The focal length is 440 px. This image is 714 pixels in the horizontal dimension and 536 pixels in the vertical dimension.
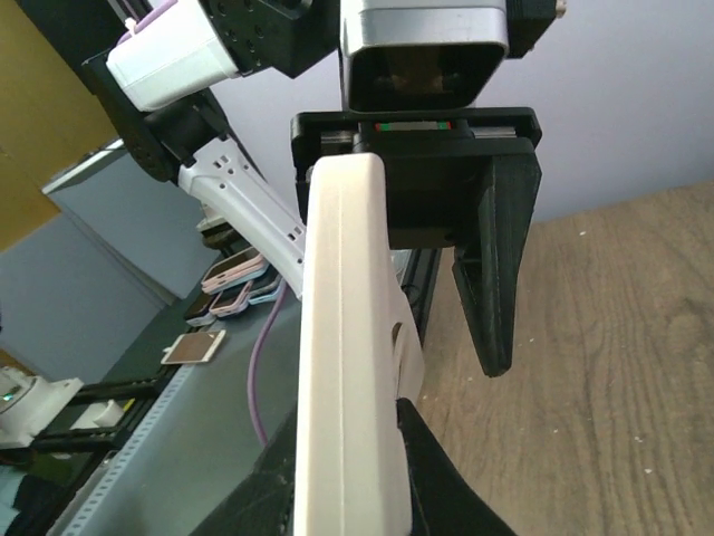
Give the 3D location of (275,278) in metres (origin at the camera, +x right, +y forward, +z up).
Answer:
(-0.154, 0.841, -0.021)

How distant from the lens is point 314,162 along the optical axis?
182 mm

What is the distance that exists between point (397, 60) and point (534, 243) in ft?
1.768

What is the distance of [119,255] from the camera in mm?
3161

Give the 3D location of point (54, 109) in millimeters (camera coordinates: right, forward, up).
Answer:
(-2067, 2959, 1085)

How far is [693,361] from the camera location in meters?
0.374

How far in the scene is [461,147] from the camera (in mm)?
166

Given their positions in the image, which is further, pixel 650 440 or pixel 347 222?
pixel 650 440

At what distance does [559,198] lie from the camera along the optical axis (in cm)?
67.4

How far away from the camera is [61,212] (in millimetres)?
2964

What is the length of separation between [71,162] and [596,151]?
11.130 feet

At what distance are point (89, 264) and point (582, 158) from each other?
327.4 centimetres

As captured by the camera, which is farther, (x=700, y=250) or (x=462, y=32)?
(x=700, y=250)

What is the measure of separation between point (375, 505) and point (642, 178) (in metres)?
0.719

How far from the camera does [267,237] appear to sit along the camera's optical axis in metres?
0.456

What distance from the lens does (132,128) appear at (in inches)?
15.75

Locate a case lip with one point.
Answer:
(404, 352)

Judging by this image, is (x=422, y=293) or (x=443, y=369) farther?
(x=422, y=293)
